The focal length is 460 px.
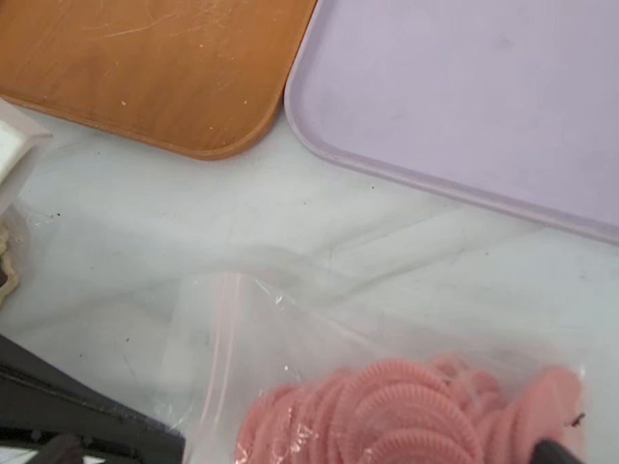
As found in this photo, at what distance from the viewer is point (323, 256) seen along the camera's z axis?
0.217 m

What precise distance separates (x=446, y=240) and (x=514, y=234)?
2.9 centimetres

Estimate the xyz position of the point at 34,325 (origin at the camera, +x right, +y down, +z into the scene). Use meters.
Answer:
(-0.142, 0.045, 0.237)

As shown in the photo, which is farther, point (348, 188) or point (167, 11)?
point (167, 11)

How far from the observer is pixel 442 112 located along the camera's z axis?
22.1cm

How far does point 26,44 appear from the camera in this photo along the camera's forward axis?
0.288 meters

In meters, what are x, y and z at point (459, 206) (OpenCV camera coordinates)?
(0.069, -0.011, 0.211)

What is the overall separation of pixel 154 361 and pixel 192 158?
9.7 centimetres

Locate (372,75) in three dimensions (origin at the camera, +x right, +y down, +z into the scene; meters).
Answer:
(0.032, -0.075, 0.233)

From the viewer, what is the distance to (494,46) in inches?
8.82

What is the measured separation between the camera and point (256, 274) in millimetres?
222

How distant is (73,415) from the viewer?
0.463 ft

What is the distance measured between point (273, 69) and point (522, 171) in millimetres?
135

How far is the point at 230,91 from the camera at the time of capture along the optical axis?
249 millimetres

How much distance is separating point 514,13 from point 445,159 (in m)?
0.081

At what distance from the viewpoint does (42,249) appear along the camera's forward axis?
24.8 cm

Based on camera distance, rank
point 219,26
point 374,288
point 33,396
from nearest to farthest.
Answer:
point 33,396 → point 374,288 → point 219,26

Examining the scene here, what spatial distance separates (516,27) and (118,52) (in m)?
0.222

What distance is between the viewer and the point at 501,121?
214mm

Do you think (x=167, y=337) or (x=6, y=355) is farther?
(x=167, y=337)

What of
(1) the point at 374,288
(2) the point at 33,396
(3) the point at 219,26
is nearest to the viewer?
(2) the point at 33,396

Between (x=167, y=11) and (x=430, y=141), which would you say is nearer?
(x=430, y=141)

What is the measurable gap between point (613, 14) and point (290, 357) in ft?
0.703
